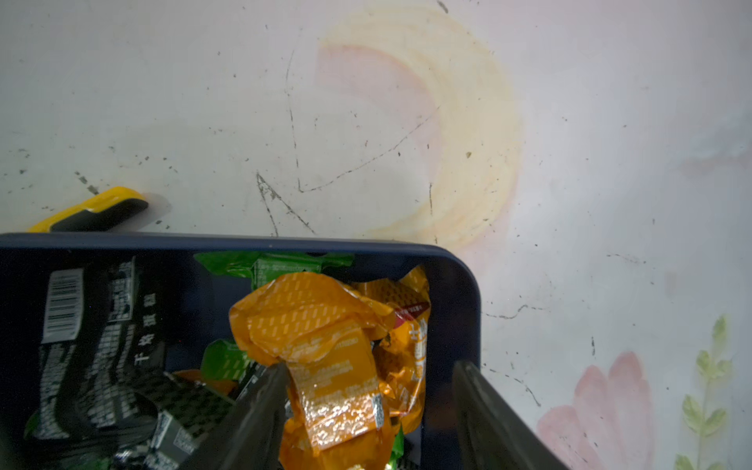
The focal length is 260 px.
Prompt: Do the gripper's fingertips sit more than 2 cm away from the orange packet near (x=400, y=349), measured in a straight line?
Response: Yes

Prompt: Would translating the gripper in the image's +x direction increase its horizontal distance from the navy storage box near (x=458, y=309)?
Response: No

